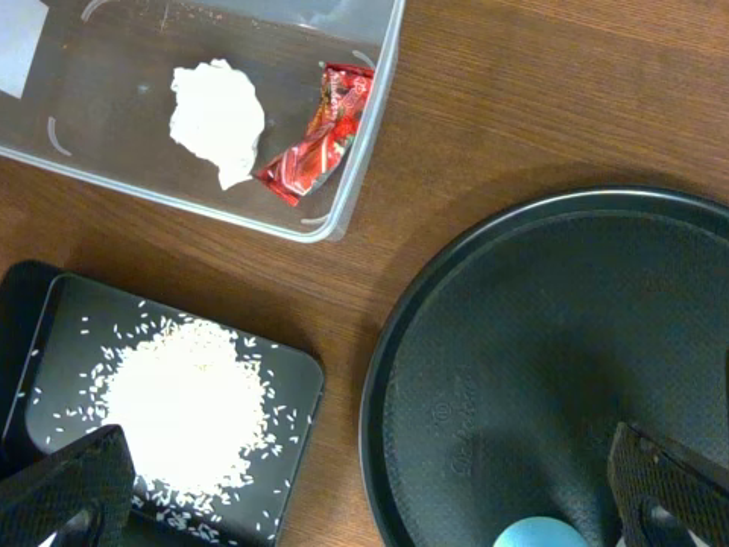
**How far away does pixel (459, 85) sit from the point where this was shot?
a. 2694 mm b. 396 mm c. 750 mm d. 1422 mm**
b.

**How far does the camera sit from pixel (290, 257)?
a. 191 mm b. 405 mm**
b.

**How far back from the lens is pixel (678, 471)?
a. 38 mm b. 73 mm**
b.

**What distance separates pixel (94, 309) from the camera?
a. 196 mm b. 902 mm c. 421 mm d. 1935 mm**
c.

